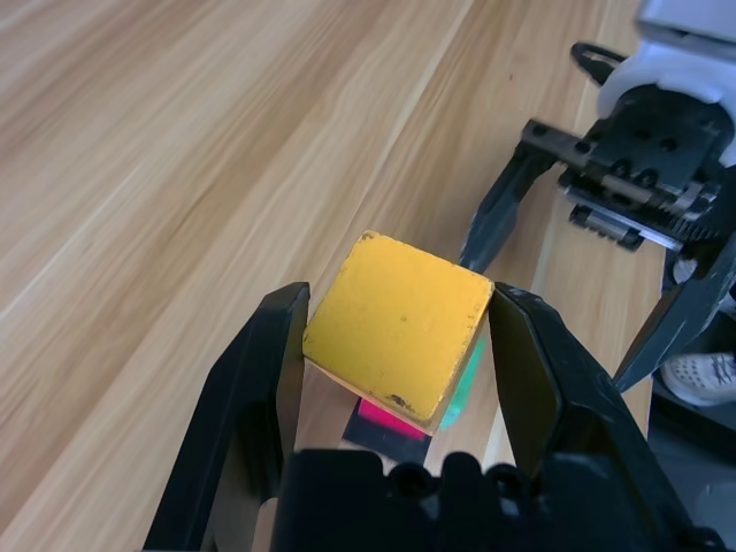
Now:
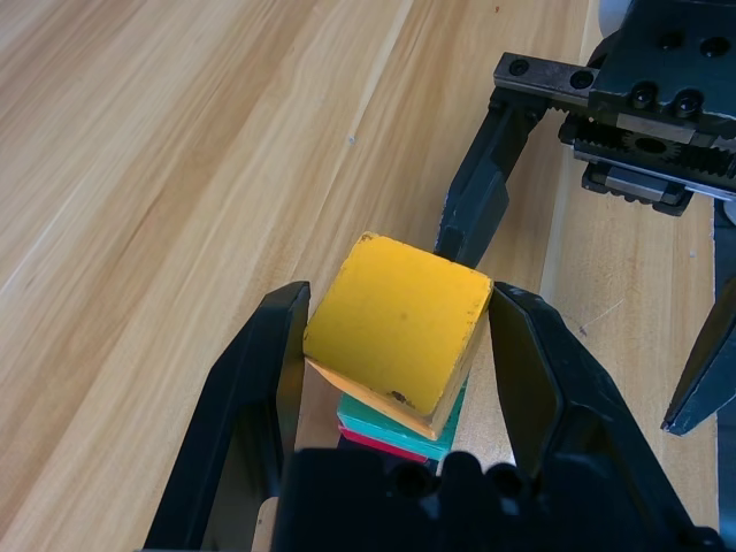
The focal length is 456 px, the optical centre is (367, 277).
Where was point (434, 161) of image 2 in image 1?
[448, 195]
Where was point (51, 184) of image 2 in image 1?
[111, 164]
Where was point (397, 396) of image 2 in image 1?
moved
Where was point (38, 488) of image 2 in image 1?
[88, 424]
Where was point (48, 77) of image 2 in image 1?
[114, 69]
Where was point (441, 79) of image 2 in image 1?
[459, 128]
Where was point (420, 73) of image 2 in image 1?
[443, 119]
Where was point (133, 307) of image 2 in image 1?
[181, 282]
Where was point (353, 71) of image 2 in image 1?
[386, 109]
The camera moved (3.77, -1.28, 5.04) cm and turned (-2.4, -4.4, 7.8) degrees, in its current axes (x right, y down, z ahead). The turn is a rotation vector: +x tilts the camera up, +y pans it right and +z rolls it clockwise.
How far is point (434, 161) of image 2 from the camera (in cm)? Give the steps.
In image 1: (448, 195)
Lens distortion: small
Corrected for the turn = (448, 195) rotated by (2.4, 4.4, -7.8) degrees = (472, 161)
Disparity in x = 472 - 434 = 38 px
Pixels from centre = 472 - 367 = 105 px
Depth = (focal length * move right - pixels from centre * move ahead) / disparity = (456 * 3.77 - 105 * 5.04) / 38 = (1719.12 - 529.2) / 38 = 1189.92 / 38 = 31.3 cm
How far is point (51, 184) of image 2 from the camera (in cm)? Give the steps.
In image 1: (111, 164)
Lens distortion: small
Corrected for the turn = (111, 164) rotated by (2.4, 4.4, -7.8) degrees = (139, 181)
Disparity in x = 139 - 51 = 88 px
Pixels from centre = 139 - 367 = -228 px
Depth = (focal length * move right - pixels from centre * move ahead) / disparity = (456 * 3.77 - (-228) * 5.04) / 88 = (1719.12 - (-1149.12)) / 88 = 2868.24 / 88 = 32.6 cm
